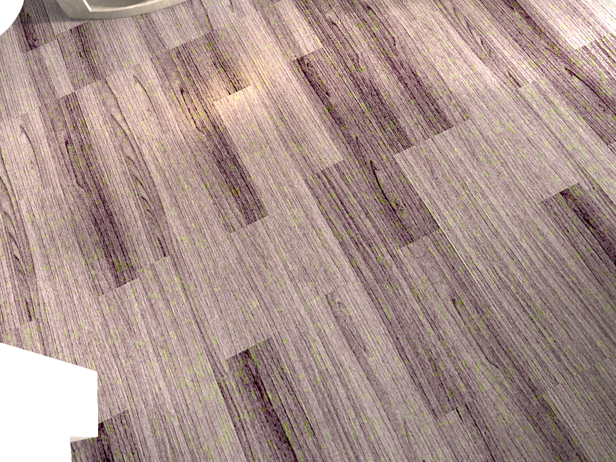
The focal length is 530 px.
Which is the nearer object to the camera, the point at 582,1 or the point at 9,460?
the point at 9,460

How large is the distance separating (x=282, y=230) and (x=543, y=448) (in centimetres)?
75

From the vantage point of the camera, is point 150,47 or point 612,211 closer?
point 612,211

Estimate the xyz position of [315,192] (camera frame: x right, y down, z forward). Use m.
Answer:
(0.02, -0.05, 1.39)

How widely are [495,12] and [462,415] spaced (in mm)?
1137

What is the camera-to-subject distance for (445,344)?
1199mm

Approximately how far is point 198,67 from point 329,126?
46 centimetres

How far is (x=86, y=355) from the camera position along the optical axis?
1278mm

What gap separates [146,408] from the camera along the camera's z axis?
1.21m

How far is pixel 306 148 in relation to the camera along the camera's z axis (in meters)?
1.45

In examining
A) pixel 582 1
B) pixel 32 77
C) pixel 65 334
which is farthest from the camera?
pixel 32 77

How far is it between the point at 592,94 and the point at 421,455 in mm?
1023

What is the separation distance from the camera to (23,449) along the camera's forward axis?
82cm

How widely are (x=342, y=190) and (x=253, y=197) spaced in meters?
0.23

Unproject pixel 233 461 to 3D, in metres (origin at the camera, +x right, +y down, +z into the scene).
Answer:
(-0.16, 0.54, 1.15)

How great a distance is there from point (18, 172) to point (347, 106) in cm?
95

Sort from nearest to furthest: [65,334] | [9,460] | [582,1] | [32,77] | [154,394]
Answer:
[9,460] → [154,394] → [65,334] → [582,1] → [32,77]

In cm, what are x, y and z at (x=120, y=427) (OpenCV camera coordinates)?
(-42, 49, 120)

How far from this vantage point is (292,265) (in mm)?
1316

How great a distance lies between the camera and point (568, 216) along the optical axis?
1.29 metres

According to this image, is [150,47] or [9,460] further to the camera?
[150,47]

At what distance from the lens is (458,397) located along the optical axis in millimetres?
1152

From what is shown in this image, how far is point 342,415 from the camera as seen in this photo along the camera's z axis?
3.81 feet
